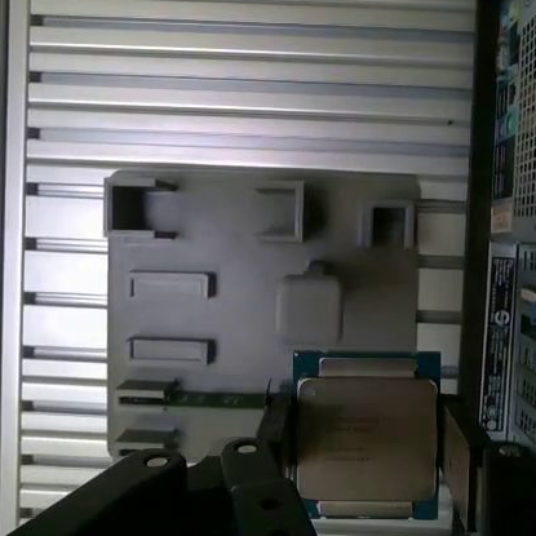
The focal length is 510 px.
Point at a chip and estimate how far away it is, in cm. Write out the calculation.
Pixel: (367, 437)
Endpoints: (367, 379), (367, 501)
Span in pixels = 501 − 379 = 122 px
Actual span ≈ 3.8 cm
Distance from the camera = focal length × actual span / span in pixels = 510 × 3.8 / 122 = 15.9 cm
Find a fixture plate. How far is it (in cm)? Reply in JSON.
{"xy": [237, 265], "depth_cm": 35.9}
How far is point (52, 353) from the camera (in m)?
0.371
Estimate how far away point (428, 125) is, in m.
0.359
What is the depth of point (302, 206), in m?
0.324
